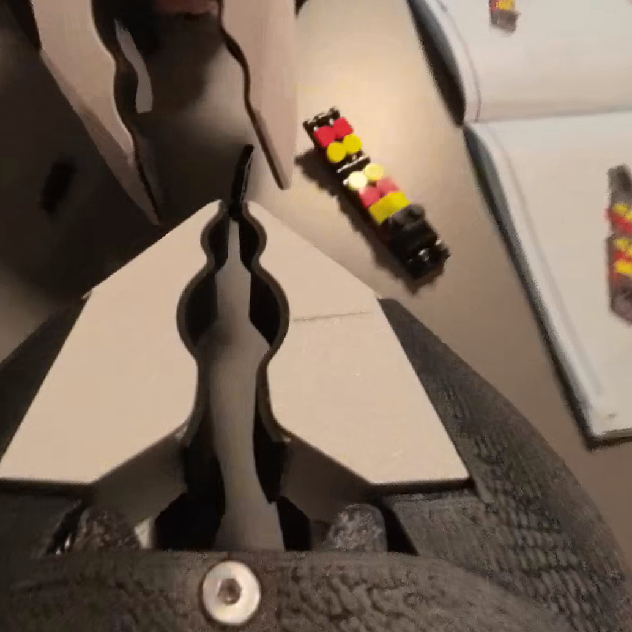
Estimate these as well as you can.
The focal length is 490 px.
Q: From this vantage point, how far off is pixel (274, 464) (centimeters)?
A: 7.7 centimeters
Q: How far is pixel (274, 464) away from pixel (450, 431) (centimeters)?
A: 2.6 centimeters
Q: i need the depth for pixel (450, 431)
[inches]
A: 3.1 inches
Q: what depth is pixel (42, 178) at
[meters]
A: 0.184 meters
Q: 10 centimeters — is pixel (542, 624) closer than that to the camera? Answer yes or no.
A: yes
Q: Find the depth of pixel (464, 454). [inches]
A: 3.0 inches
